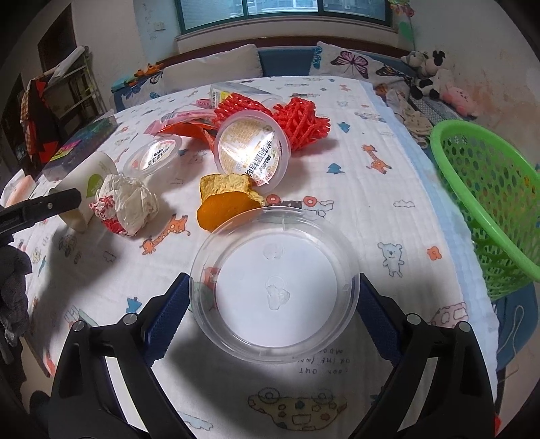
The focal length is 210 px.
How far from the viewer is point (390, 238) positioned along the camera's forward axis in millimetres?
132

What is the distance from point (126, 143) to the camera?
0.302m

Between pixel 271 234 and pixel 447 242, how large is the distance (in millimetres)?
142

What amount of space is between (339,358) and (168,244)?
0.141m

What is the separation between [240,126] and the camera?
6.11 inches

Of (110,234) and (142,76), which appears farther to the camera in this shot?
(142,76)

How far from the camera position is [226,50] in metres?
1.098

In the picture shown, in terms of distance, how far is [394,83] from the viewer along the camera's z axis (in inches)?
32.14

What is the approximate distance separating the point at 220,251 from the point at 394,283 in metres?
0.117

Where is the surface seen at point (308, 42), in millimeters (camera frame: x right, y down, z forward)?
(254, -1198, 1022)

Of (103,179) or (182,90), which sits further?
(182,90)

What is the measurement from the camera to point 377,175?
175mm

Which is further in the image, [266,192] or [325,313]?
[266,192]

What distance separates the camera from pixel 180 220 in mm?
162

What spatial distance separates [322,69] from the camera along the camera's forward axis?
2.873ft

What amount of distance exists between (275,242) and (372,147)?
6.41 inches

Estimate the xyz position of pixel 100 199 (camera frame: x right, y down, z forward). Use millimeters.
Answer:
(-137, -15, 124)
